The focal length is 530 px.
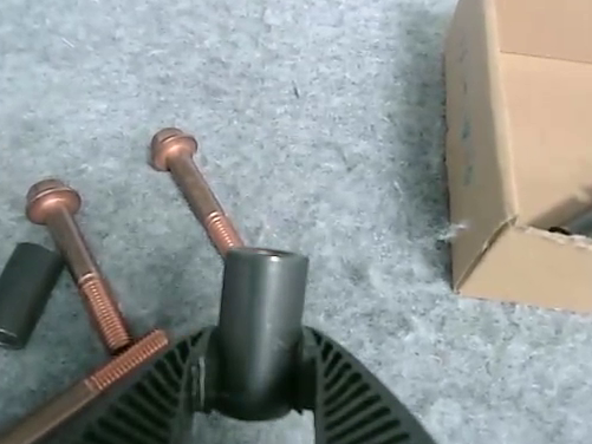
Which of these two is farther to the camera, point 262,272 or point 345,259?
point 345,259

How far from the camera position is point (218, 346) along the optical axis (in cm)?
12.6

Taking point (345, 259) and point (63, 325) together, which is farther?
point (345, 259)

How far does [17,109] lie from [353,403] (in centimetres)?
21.5

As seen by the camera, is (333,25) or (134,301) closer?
(134,301)

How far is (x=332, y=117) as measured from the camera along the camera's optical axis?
0.835 feet

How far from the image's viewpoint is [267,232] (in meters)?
0.21

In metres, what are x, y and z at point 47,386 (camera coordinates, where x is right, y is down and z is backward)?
(-0.082, 0.054, -0.172)

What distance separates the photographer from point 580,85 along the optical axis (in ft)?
0.92

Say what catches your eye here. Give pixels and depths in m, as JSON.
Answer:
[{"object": "cardboard box", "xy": [480, 134], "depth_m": 0.200}, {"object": "dark sleeve", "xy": [261, 299], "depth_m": 0.124}]

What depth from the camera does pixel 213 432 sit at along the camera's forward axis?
0.548 ft

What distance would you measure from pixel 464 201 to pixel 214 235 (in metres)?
0.10

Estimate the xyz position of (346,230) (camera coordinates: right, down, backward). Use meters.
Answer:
(0.021, 0.004, -0.217)

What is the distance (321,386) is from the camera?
4.17 inches

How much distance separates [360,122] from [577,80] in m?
0.12

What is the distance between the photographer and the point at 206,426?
0.551ft

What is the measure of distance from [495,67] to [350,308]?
104mm

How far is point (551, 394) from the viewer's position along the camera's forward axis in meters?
0.18
